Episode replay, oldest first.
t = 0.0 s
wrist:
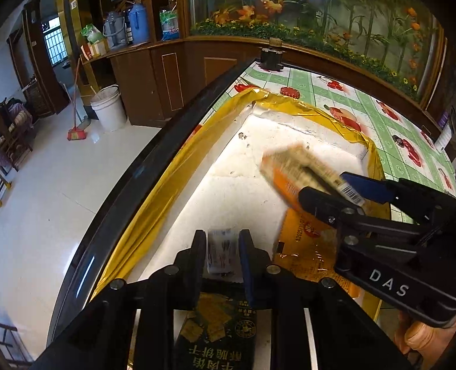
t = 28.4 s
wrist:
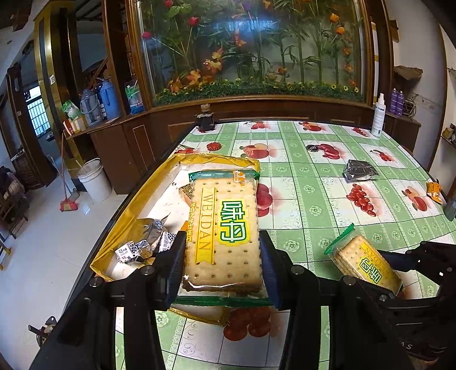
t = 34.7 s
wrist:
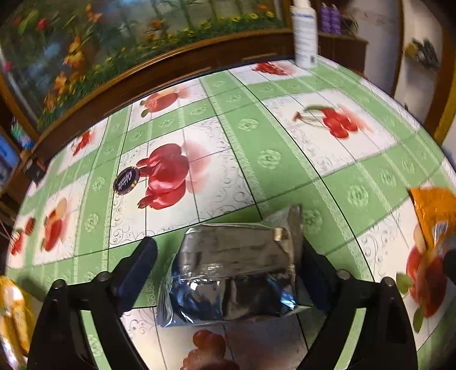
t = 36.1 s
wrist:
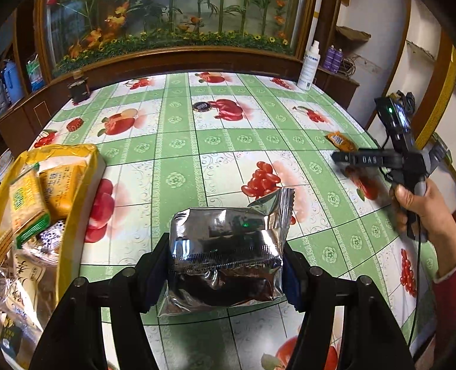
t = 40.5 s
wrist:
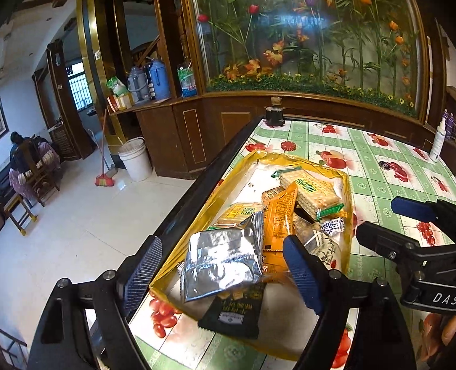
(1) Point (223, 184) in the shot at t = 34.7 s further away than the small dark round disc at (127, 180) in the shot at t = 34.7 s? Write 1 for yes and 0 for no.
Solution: 0
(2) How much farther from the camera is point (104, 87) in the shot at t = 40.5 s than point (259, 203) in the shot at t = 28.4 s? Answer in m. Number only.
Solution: 1.054
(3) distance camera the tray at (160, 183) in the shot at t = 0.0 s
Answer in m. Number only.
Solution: 0.122
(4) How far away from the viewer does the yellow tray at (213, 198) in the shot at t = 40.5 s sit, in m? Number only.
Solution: 0.247
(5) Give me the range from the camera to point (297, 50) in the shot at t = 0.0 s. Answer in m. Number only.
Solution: 0.811
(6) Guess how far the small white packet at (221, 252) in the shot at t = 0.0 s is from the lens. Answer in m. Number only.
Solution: 0.124
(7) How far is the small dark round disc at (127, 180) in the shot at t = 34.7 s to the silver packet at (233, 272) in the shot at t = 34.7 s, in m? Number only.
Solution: 0.163
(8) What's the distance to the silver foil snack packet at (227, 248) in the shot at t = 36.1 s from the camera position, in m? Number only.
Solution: 0.089
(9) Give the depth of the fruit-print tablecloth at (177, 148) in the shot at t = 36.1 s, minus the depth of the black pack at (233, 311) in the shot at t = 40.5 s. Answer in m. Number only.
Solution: 0.111
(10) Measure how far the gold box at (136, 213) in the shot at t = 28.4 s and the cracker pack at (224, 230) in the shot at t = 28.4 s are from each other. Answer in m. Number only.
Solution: 0.222
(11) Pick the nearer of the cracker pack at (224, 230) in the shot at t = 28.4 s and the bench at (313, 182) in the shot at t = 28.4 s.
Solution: cracker pack
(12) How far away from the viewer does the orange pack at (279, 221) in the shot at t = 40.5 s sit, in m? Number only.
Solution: 0.207
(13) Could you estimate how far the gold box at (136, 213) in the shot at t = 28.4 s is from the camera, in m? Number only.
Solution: 0.275
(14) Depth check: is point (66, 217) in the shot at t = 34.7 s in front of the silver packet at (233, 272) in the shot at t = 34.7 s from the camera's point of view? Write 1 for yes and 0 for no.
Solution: 0
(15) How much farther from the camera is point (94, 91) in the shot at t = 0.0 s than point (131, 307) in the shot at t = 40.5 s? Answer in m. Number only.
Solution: 1.221
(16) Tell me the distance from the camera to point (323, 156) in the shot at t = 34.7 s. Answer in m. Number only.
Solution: 0.154
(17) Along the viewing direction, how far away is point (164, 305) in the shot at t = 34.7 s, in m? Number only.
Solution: 0.088
